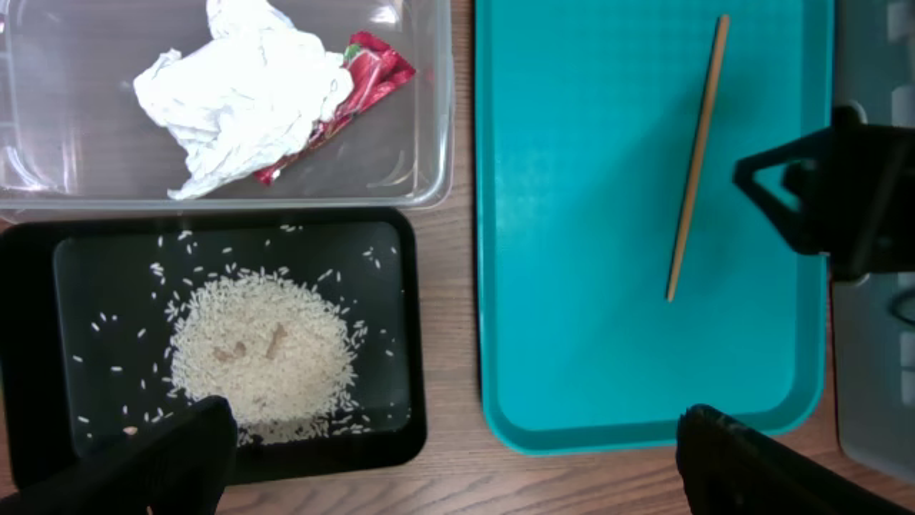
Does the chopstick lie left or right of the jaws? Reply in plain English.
Going by the photo, right.
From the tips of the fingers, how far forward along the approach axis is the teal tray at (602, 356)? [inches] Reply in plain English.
That'd be 9.5 inches.
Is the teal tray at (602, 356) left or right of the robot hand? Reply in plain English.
That's right.
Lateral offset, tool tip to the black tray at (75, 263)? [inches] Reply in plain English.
Roughly 10.9 inches to the left for the black tray at (75, 263).
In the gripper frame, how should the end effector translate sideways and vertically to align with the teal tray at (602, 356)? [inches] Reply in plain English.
To center the teal tray at (602, 356) on the tool axis, the gripper moves 4.7 inches to the right and 6.8 inches down.
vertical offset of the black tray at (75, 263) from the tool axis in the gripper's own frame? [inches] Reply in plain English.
The TCP, moving up or down in the gripper frame to center on the black tray at (75, 263), needs to go 3.0 inches down.
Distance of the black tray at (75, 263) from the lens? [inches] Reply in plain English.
Maybe 13.0 inches.
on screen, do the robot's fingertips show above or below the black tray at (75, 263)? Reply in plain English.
In the frame, the robot's fingertips are below the black tray at (75, 263).
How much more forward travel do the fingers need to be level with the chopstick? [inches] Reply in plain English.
Looks like 13.5 inches.
